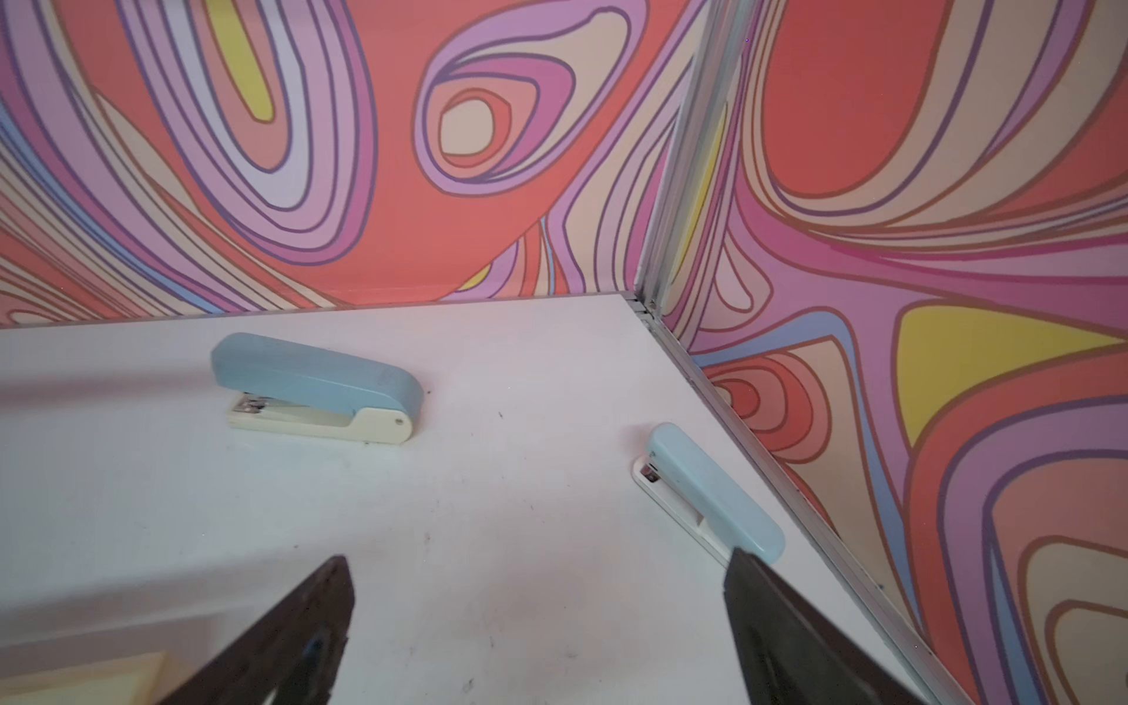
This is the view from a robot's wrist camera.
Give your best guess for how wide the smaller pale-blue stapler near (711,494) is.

about 4.9 centimetres

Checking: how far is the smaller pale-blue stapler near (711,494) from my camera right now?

about 26.6 centimetres

